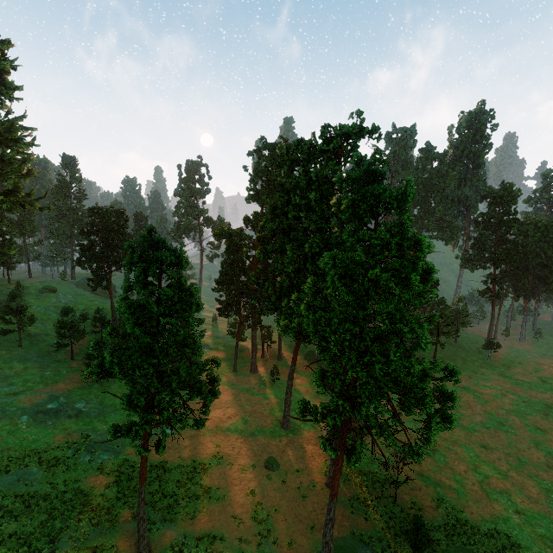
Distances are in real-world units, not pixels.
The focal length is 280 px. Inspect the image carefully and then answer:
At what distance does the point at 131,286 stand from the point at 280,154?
22.4m

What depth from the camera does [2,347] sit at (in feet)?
135

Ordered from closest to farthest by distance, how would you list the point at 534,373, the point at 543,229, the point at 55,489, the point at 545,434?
the point at 55,489, the point at 545,434, the point at 534,373, the point at 543,229

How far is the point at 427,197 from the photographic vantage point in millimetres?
72625

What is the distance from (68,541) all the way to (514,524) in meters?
38.6

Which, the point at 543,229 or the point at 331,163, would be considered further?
the point at 543,229

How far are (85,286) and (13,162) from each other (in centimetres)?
3473

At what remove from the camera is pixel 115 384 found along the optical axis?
39.2 meters

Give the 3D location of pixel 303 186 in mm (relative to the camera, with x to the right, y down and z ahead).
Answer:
(2376, -7883, 24141)

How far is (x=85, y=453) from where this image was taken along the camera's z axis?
27984 mm

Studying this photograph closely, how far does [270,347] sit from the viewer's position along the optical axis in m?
59.8

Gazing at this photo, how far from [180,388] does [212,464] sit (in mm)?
16435

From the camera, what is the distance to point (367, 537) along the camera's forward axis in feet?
80.3

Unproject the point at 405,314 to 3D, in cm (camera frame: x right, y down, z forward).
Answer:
(772, 225, 1652)

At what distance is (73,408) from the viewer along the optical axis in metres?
33.1

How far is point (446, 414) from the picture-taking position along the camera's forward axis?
635 inches

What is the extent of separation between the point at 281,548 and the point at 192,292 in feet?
76.1

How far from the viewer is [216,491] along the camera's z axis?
2727 cm

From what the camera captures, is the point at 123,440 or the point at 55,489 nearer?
the point at 55,489

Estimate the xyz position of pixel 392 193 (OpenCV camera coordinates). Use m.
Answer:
(6.28, -4.46, 14.93)

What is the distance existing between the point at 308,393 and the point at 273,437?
14.0 metres

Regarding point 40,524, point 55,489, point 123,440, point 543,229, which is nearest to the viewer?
point 40,524

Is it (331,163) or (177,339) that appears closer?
(177,339)
